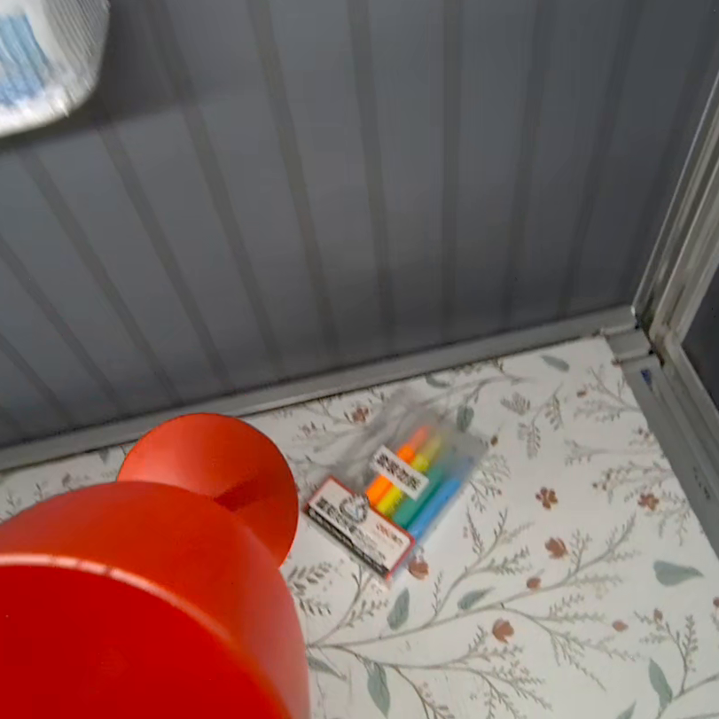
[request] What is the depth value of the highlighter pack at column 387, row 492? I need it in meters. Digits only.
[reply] 0.494
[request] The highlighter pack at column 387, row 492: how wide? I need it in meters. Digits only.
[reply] 0.100
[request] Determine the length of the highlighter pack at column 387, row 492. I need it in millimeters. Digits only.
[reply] 141
